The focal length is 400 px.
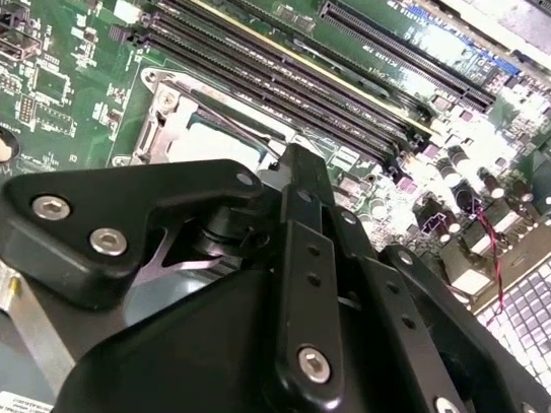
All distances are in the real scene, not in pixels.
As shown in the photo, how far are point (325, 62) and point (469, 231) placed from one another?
13.5 centimetres

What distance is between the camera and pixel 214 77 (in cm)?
19.1

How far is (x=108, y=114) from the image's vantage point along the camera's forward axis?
0.210 m

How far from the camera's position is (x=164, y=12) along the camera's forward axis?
0.579 ft

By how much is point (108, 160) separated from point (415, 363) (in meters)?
0.203

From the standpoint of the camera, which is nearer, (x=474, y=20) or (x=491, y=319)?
(x=474, y=20)

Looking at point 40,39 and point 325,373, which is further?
point 40,39

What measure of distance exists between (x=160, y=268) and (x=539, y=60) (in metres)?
0.121

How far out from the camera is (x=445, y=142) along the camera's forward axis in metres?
0.207

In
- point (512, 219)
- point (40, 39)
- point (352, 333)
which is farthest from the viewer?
point (512, 219)

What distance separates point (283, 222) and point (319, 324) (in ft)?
0.118

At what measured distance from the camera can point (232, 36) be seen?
0.178 m

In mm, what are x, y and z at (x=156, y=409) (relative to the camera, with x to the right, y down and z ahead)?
(-16, 28, 56)

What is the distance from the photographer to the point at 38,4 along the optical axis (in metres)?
0.181

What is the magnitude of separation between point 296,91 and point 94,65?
0.101m

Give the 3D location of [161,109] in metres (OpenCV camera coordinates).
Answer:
(-0.058, -0.049, 0.201)

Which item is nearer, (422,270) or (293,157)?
(422,270)

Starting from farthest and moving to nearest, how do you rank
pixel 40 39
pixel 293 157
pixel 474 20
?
pixel 40 39, pixel 293 157, pixel 474 20

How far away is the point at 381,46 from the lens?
172 millimetres

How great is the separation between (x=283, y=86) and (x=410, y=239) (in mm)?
123

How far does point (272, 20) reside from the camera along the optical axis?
174 millimetres

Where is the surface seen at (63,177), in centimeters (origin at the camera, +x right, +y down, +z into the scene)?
(-4.3, -0.6, 8.1)

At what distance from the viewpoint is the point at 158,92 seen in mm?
197
